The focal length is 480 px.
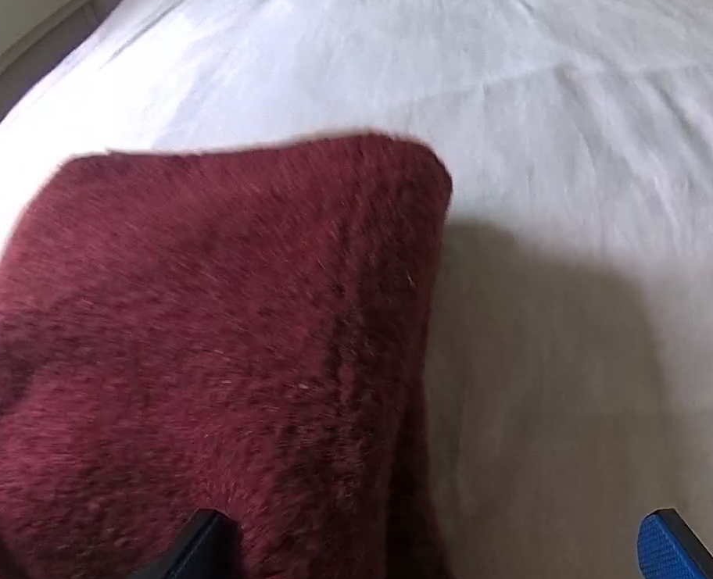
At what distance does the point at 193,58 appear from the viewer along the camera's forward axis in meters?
0.515

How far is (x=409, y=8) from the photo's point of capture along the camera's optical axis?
1.485ft

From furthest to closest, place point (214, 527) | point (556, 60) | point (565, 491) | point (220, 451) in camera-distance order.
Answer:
1. point (556, 60)
2. point (565, 491)
3. point (220, 451)
4. point (214, 527)

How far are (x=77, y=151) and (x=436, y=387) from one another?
1.610ft

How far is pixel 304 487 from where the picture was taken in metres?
0.105

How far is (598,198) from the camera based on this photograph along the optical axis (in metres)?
0.226

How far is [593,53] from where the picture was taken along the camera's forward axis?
0.324 m

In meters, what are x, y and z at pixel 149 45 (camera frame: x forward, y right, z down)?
(0.652, -0.339, -0.395)

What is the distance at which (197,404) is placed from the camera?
13.3 cm

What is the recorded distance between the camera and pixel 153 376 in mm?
145

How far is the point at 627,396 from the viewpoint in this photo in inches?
6.51

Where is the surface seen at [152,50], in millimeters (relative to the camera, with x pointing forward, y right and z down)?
(623, -316, -368)

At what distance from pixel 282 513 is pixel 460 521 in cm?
8.5

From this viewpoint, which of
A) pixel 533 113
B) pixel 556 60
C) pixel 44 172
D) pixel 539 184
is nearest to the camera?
pixel 539 184

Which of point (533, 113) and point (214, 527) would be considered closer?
point (214, 527)

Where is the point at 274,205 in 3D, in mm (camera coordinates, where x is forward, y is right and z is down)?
(172, -30, -30)

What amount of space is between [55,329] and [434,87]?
10.97 inches

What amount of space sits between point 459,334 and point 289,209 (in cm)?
8.9

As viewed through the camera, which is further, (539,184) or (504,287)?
(539,184)

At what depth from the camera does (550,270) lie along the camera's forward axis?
209 mm

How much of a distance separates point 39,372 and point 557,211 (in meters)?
0.249

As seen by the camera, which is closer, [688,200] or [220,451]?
[220,451]

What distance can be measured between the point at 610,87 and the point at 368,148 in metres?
0.213
